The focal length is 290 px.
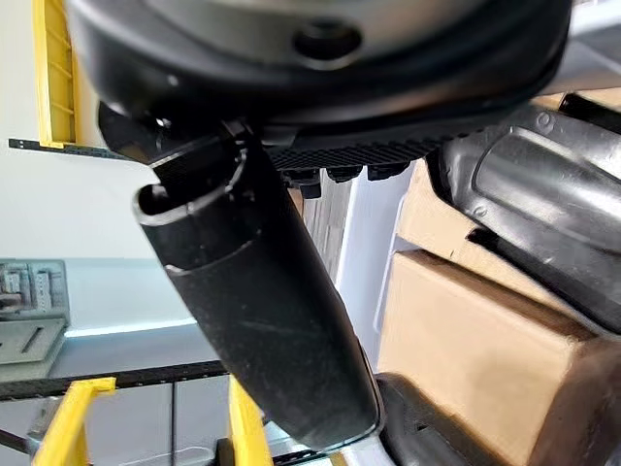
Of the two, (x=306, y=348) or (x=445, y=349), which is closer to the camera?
(x=306, y=348)

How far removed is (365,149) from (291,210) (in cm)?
2.5

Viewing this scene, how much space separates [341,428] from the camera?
0.283 feet

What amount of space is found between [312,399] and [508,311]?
328mm

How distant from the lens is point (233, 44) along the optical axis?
0.044 m

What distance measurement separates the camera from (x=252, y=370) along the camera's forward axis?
0.240 feet

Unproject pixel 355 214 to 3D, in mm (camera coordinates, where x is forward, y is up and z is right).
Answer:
(479, 45, 75)

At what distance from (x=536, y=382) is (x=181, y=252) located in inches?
14.79

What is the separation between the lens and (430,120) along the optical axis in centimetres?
5.8

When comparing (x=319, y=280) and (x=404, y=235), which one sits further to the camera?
(x=404, y=235)

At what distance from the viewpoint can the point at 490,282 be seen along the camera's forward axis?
37.4cm

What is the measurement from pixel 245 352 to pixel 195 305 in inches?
0.68

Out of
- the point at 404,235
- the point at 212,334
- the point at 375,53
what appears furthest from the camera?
the point at 404,235

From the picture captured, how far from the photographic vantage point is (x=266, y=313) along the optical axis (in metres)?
0.067

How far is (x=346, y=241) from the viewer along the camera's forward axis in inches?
19.36

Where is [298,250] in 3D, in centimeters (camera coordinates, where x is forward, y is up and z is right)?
(6.7, -0.2, -0.3)

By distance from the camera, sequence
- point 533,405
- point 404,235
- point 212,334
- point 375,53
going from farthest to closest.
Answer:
1. point 404,235
2. point 533,405
3. point 212,334
4. point 375,53

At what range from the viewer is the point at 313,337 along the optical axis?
0.073 meters

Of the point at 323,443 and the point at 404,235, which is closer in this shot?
the point at 323,443

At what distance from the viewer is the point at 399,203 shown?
49.7cm

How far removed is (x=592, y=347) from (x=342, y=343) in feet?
1.073

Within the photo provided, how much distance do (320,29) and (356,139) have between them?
0.025 meters

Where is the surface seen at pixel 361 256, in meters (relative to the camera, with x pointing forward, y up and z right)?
(0.508, -0.026, 0.089)
